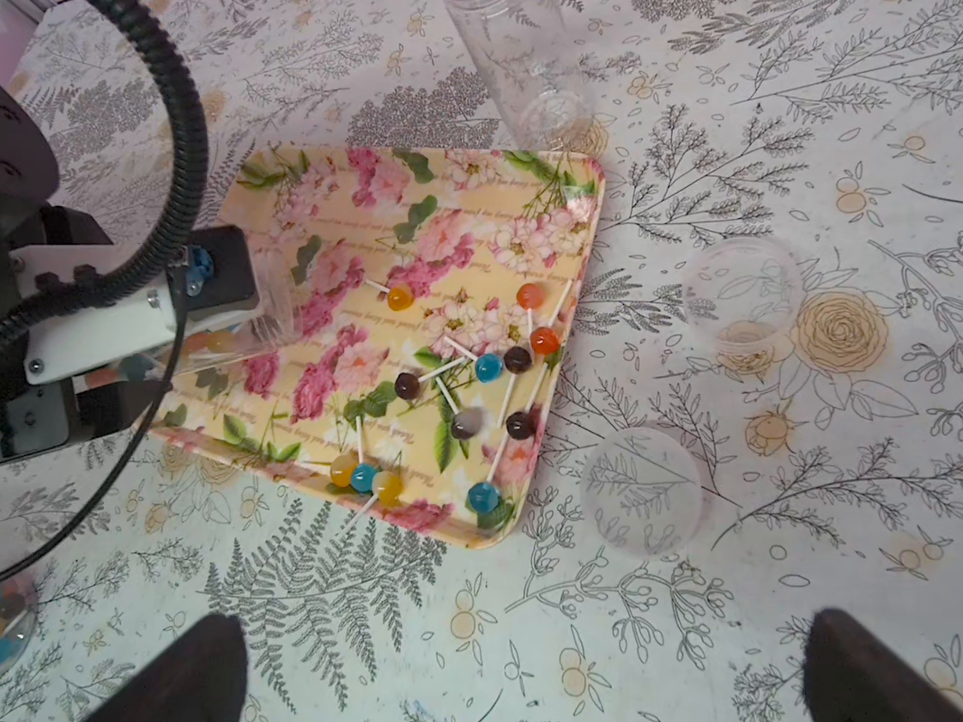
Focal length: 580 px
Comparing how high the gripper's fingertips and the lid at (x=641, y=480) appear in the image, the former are lower.
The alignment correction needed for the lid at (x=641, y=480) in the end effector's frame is 57 mm right and 99 mm down.
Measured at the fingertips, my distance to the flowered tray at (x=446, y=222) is 304 mm.
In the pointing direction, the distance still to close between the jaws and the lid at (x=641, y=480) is 154 mm.
